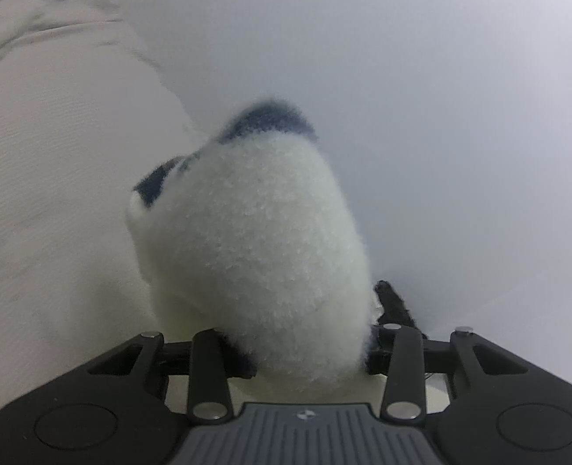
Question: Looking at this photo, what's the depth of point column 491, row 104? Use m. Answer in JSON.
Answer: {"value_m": 1.02}

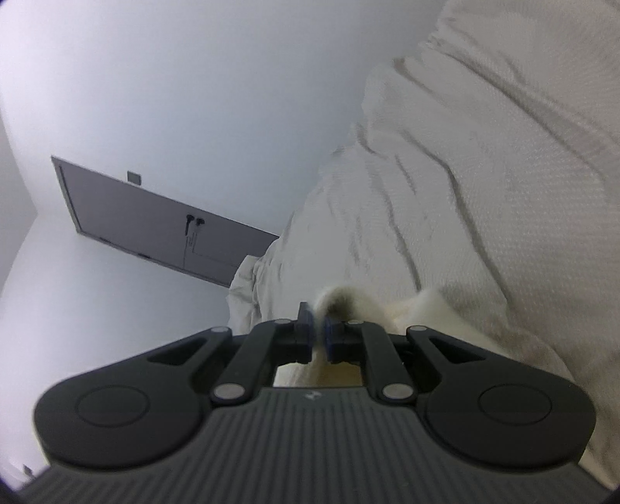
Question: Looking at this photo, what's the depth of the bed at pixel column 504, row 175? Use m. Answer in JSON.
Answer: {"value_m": 0.19}

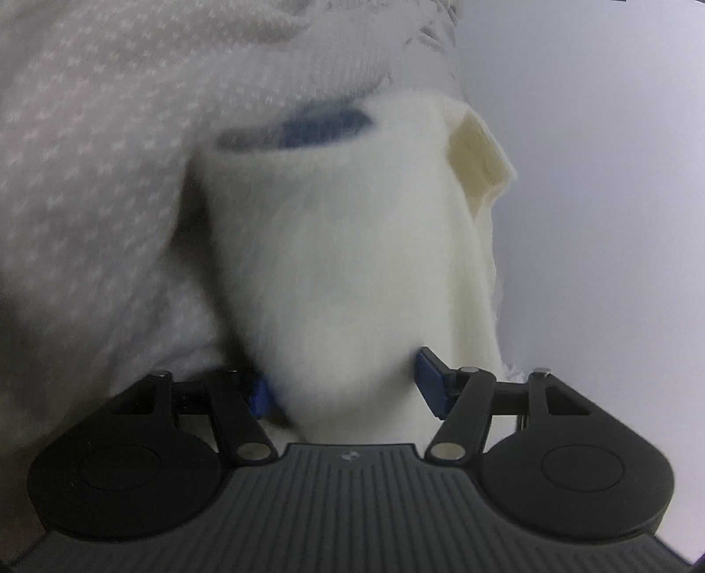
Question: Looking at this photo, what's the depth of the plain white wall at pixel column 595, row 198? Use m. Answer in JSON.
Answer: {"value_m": 1.00}

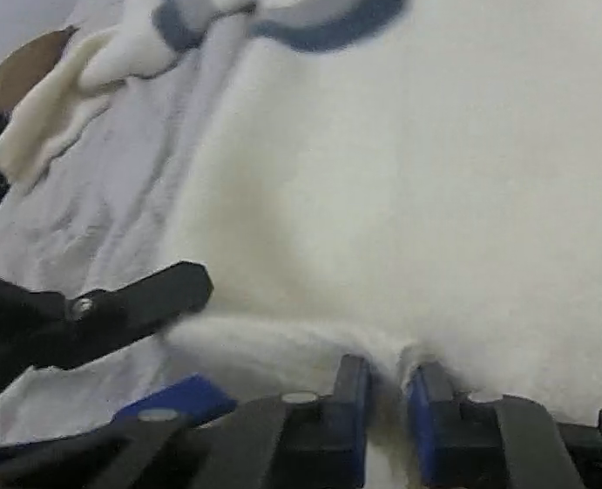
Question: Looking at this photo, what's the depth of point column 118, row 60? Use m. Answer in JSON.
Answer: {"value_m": 0.62}

